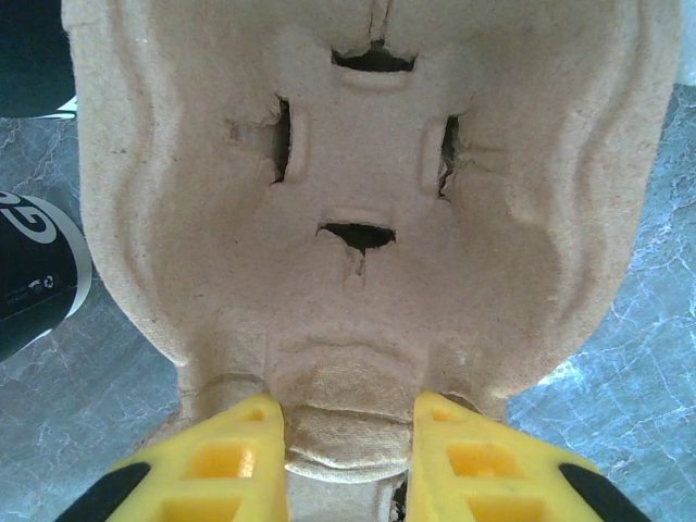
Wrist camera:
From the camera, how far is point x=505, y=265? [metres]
About 0.093 metres.
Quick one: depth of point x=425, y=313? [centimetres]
Depth: 9.5 centimetres.
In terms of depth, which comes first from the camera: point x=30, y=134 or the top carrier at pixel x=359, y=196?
the top carrier at pixel x=359, y=196
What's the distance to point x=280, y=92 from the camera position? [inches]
Maybe 4.3 inches.
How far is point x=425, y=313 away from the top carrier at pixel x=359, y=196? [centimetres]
About 3.9 centimetres, straight-line.
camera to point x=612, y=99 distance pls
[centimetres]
Somewhere near 7.4 centimetres.
